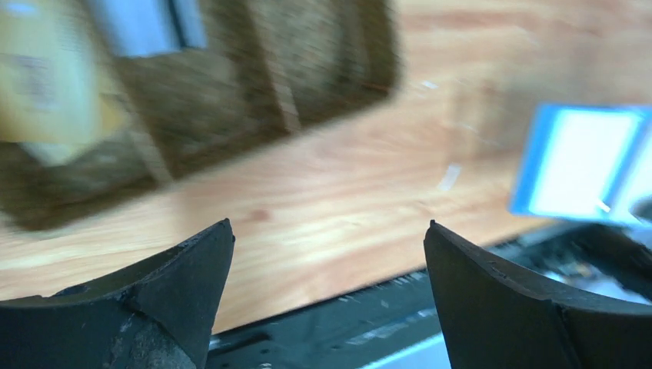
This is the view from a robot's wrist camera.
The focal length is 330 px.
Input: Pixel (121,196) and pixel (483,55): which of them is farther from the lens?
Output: pixel (483,55)
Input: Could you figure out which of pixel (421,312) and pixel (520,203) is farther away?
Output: pixel (421,312)
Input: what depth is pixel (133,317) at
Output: roughly 0.072 m
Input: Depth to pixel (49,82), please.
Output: roughly 0.197 m
